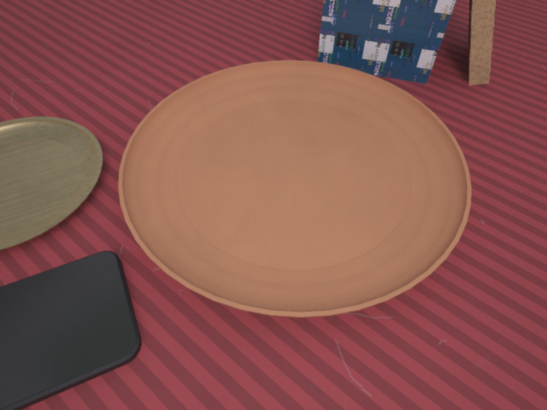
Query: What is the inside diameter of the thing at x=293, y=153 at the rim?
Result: 25 centimeters
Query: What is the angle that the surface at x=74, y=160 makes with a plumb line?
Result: 89°
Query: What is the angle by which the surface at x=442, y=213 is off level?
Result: 21°
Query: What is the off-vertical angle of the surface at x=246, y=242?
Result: 90°
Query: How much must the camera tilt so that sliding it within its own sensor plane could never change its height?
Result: 39°
